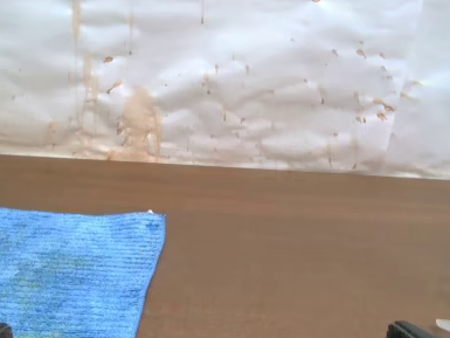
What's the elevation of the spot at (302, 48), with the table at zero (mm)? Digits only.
185
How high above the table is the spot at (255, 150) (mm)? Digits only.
29
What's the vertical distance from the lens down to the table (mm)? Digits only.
251
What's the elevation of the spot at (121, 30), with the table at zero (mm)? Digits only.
198
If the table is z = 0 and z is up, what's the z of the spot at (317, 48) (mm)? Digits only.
186
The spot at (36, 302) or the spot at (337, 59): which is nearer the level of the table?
spot at (36, 302)
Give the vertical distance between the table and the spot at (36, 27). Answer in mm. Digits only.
198
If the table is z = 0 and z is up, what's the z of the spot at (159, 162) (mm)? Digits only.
0
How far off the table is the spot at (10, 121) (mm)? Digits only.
56
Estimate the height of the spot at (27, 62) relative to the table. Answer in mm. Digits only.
148
